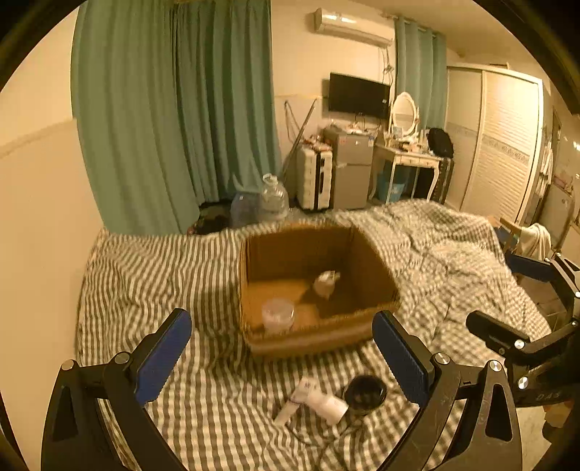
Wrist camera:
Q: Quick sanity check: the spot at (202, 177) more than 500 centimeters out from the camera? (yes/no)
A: no
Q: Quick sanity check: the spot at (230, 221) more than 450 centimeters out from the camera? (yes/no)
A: no
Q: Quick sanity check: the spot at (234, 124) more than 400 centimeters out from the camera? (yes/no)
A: no
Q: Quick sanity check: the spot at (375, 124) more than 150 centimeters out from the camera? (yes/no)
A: yes
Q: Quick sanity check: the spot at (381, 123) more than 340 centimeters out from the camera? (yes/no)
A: no
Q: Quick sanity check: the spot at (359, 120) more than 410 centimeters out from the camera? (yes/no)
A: no
